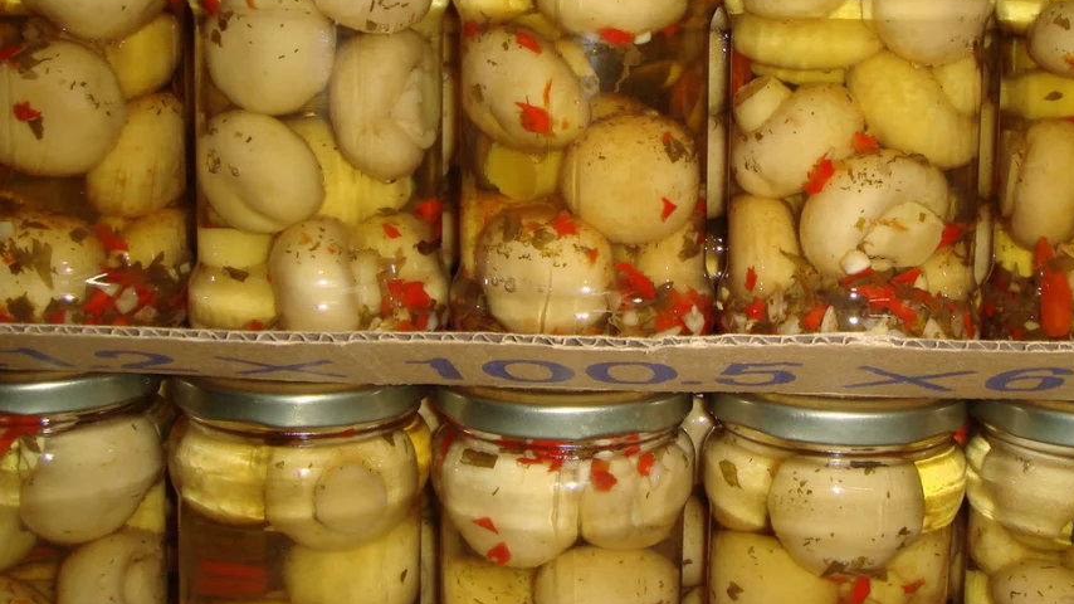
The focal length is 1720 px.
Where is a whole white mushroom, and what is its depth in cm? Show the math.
Pixel: (385, 102)
Endpoints: (382, 179), (387, 35)
Apparent size = sqrt((387 - 382)**2 + (179 - 35)**2) = 144 px
Physical size ~ 3.8 cm
Depth = focal length * physical size / apparent size = 1720 * 3.8 / 144 = 45.4 cm
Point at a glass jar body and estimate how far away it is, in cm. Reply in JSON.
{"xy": [582, 123], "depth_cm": 44.2}
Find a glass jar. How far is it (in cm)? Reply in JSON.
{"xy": [858, 108], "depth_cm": 44.3}
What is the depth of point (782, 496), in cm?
44.3
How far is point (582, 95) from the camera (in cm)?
44.3
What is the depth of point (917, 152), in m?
0.442
